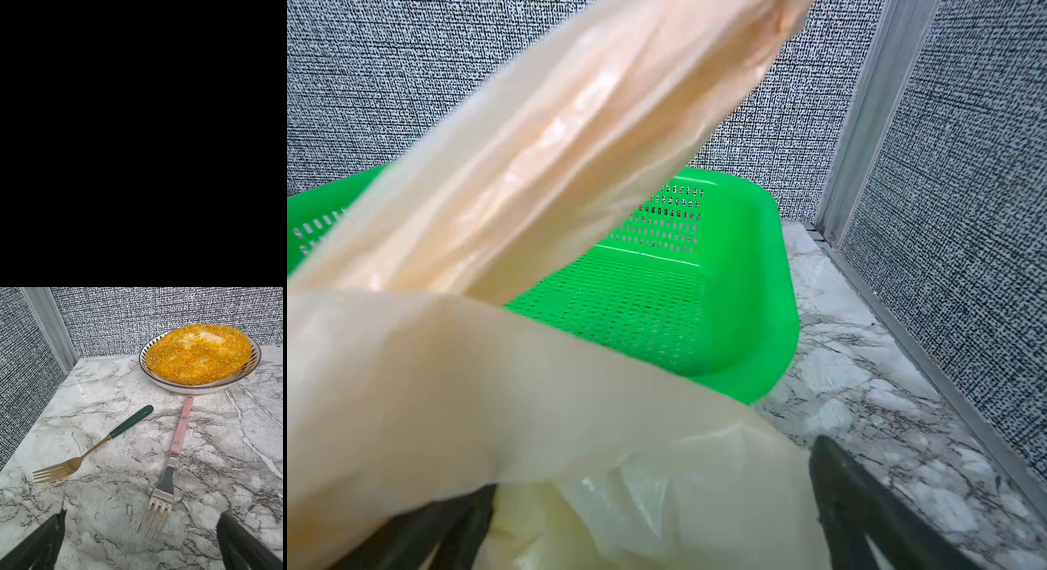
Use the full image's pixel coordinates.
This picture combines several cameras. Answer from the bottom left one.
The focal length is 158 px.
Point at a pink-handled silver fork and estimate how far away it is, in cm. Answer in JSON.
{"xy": [172, 473], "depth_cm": 18.9}
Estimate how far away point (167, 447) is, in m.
0.214
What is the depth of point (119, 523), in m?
0.168
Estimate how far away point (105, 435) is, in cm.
24.2
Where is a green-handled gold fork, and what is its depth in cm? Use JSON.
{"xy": [92, 450], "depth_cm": 22.8}
